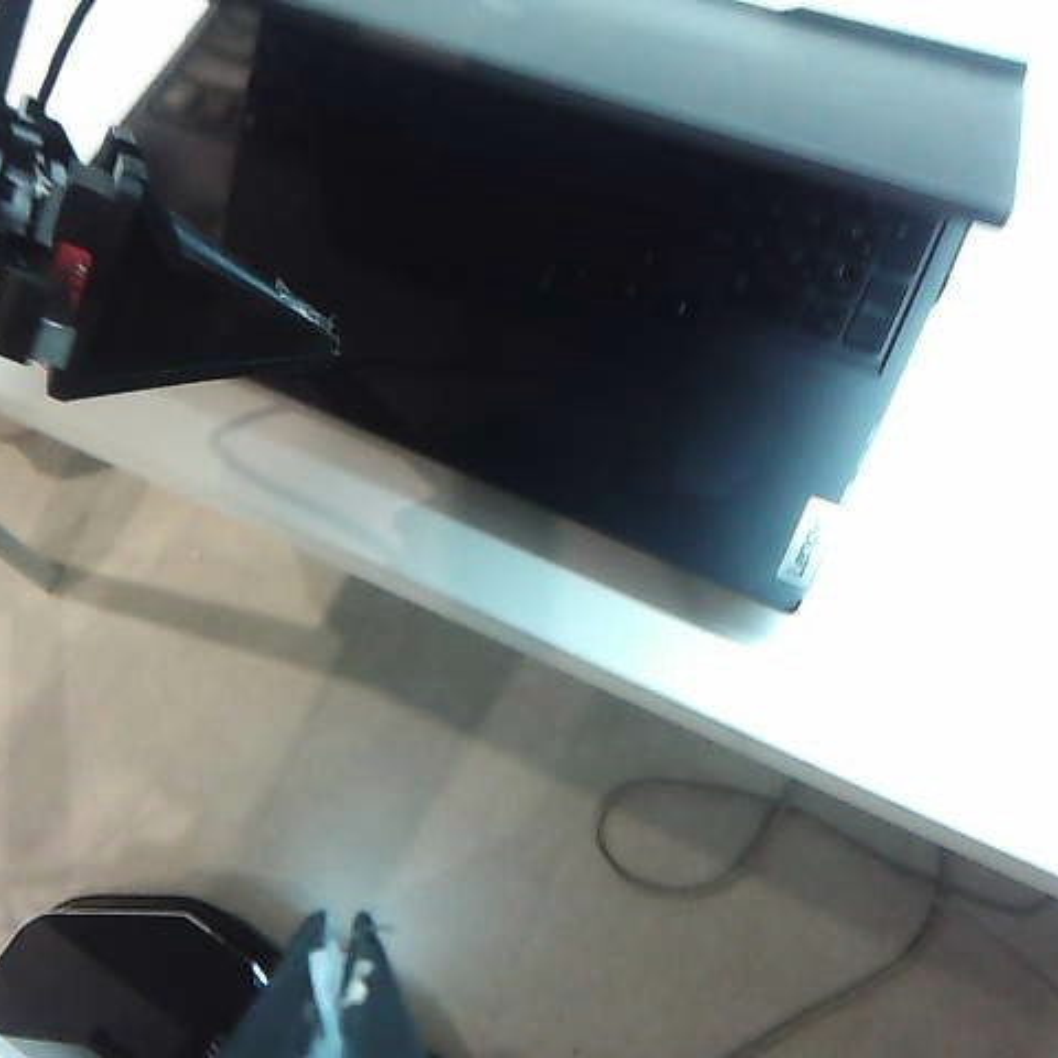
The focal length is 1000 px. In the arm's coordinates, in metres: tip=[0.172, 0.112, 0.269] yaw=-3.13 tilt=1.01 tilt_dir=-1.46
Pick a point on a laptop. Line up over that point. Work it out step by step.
Laptop: pixel (627, 252)
Going straight down, the gripper lands at: (581, 1007)
Gap right in the image ~ 0.048 m
Gap up in the image ~ 0.266 m
Image right, in the arm's axes = (cos(yaw), sin(yaw)) = (cos(-3.13), sin(-3.13)) = (-1.000, -0.012)
Image up, in the arm's axes = (-sin(yaw), cos(yaw)) = (0.012, -1.000)
Move = gap right * image right + gap up * image up = 0.048 * (-1.000, -0.012) + 0.266 * (0.012, -1.000) = (-0.045, -0.267) m
Target = tip + move = (0.172, 0.112) + (-0.045, -0.267) = (0.127, -0.155) m
Distance to move = sqrt((-0.045)**2 + (-0.267)**2) = 0.271 m
Lined up to begin with (within 0.02 m)? 0.271 >= 0.02, so no
